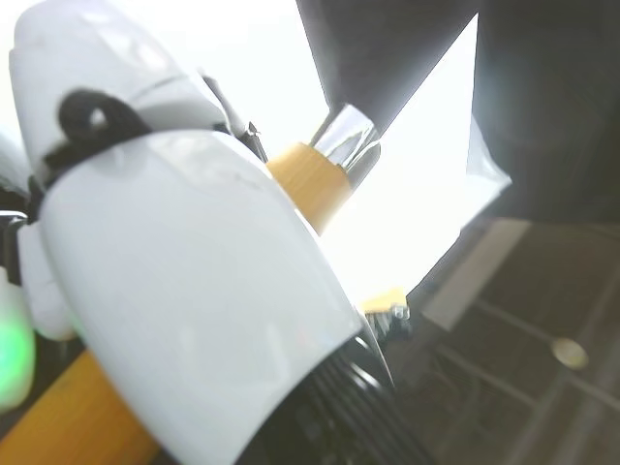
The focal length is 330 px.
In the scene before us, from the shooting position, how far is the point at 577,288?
6.646 ft

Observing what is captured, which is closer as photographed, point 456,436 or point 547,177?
point 547,177

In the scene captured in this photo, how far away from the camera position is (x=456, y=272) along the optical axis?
230.2cm

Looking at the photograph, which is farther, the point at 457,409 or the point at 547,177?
the point at 457,409

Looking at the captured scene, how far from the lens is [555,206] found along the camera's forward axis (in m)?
0.861

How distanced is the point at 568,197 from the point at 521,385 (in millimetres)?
1525

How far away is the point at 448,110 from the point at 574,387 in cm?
202.9

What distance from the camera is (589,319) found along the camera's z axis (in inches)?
75.24

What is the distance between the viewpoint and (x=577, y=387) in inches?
69.92

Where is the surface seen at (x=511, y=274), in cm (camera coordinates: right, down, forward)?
(133.9, 9.4, 223.7)

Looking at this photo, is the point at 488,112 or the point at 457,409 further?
the point at 457,409

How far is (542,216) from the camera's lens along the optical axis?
91.8cm

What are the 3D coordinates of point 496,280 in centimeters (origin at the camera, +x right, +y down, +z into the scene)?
(123.7, 13.6, 225.9)

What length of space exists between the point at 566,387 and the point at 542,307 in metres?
0.495

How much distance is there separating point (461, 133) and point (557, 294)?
202.9cm

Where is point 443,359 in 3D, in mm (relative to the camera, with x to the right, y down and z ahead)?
(815, 665, 2153)

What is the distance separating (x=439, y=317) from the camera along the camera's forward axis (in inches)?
85.90

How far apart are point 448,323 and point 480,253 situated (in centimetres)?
59.8

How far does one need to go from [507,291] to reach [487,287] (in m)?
0.126

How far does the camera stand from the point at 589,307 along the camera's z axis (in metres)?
1.941

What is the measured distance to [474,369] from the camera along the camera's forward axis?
6.731ft
